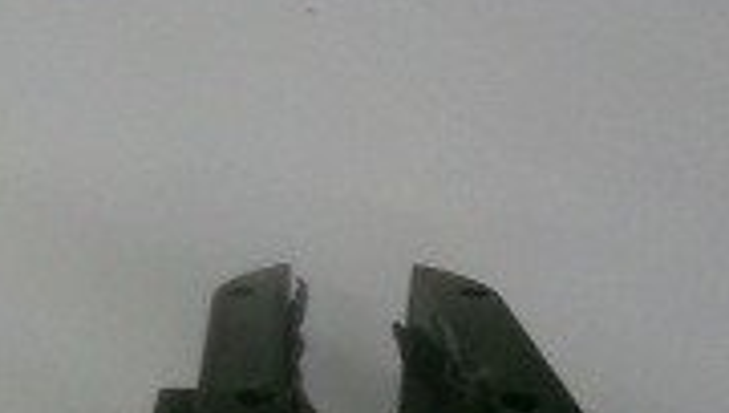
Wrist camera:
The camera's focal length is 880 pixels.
Operator: Point column 277, row 91 — depth?
Robot: 17.2 cm
Operator: does point column 690, row 406 sit closer to the lens than point column 378, row 123 does
Answer yes or no.
Robot: Yes
Operator: the depth at point column 415, row 196?
Robot: 15.9 cm
Operator: Report the depth value at point column 34, row 220.
Robot: 14.8 cm
Operator: Guess how far point column 208, row 14 is from the lens.
Robot: 18.3 cm
